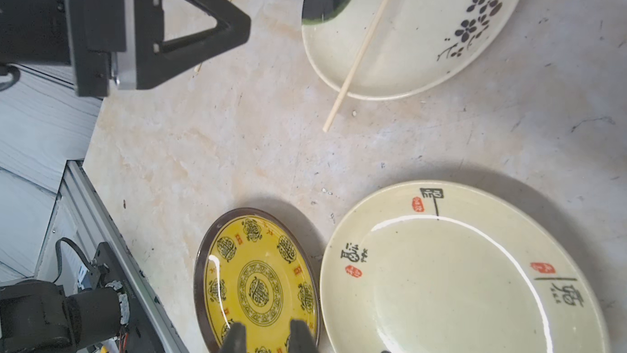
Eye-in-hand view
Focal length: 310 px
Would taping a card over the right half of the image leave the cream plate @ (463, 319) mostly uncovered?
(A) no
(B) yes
(A)
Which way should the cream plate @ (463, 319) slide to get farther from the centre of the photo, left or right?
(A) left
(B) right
(B)
